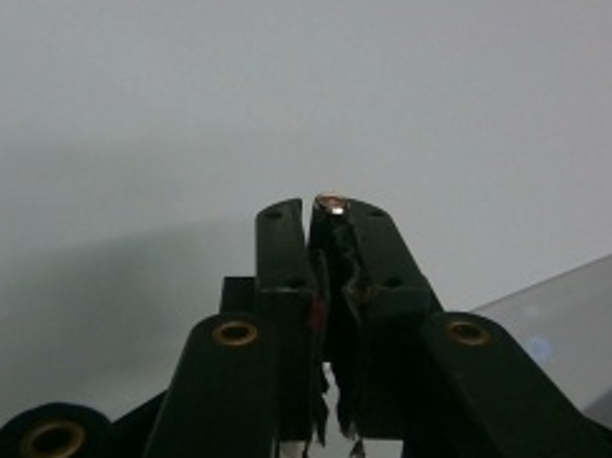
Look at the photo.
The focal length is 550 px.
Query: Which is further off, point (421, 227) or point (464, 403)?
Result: Point (421, 227).
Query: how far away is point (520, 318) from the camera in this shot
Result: Roughly 7.4 inches.
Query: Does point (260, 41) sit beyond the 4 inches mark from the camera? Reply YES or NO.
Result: YES.
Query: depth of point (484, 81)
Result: Roughly 9.9 inches.
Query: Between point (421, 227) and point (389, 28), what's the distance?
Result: Roughly 4.0 inches.
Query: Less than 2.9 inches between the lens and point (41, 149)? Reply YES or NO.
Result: NO.
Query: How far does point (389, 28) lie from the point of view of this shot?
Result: Roughly 9.4 inches.
